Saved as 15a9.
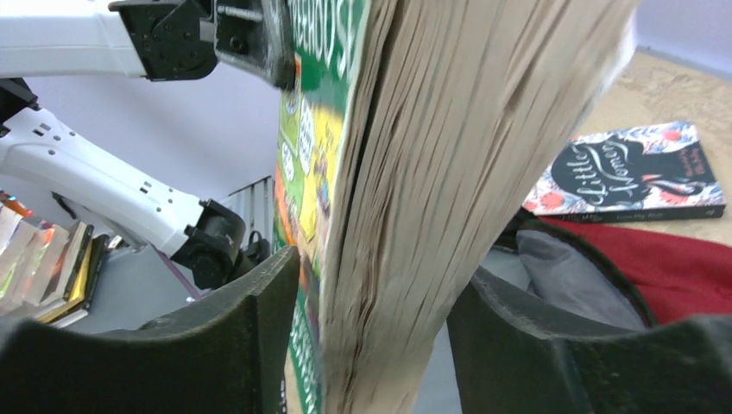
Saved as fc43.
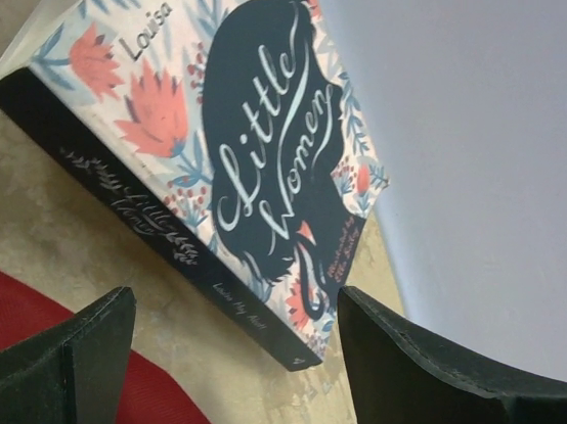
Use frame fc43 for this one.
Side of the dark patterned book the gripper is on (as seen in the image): right
